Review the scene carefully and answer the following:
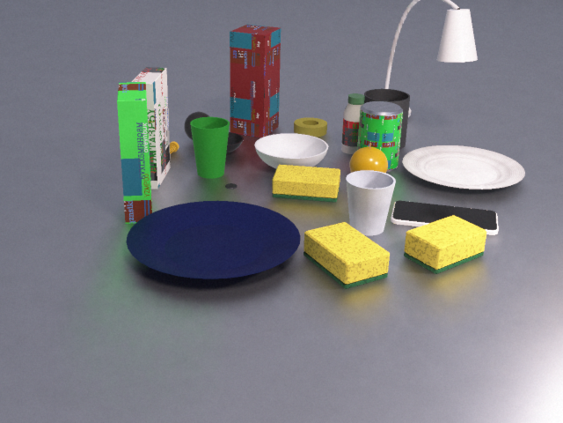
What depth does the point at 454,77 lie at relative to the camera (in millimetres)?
1959

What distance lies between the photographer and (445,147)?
1430 millimetres

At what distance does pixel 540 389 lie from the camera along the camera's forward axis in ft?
2.623

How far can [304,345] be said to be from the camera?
862mm

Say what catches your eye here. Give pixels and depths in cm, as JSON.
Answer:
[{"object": "box", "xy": [254, 79], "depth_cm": 145.3}, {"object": "cup", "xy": [210, 145], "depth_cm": 127.0}]

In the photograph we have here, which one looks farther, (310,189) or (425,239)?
(310,189)

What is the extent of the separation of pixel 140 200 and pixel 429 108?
2.685ft

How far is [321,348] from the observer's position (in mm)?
856

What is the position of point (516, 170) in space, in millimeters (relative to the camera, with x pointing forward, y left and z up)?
(1334, -411, 71)

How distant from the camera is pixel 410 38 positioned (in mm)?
2378

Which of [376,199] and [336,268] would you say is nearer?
[336,268]

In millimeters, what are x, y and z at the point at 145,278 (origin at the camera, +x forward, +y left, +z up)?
(988, 176, -87)

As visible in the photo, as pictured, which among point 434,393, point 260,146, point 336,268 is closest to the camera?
point 434,393

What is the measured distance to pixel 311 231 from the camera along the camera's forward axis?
3.416 ft

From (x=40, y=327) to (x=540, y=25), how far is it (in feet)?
7.292

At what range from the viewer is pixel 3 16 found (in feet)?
8.329

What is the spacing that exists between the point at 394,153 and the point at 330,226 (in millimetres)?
332

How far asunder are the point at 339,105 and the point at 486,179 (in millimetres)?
487
